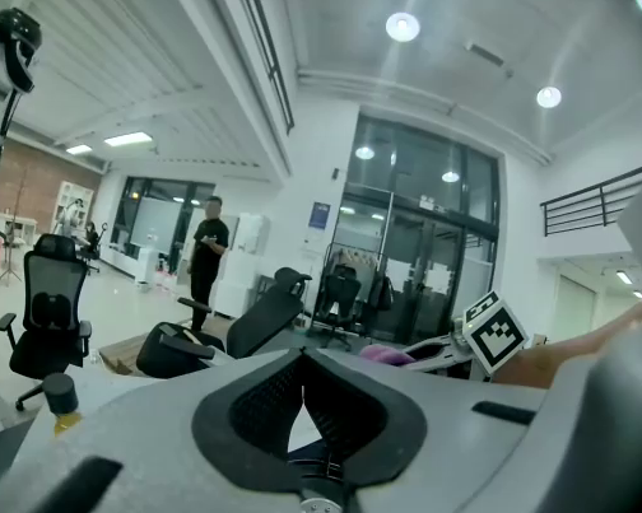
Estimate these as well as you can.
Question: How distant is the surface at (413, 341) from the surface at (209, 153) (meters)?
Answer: 5.20 m or so.

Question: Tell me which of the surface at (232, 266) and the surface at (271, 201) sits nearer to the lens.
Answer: The surface at (232, 266) is in front.

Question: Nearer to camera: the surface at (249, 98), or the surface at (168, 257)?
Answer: Closer: the surface at (249, 98)

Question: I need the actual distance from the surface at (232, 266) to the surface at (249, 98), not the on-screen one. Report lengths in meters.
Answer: About 2.27 m.

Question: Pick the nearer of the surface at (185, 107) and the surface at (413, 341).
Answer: The surface at (185, 107) is closer to the camera.

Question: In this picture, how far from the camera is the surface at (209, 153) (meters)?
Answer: Roughly 2.94 m from the viewpoint.

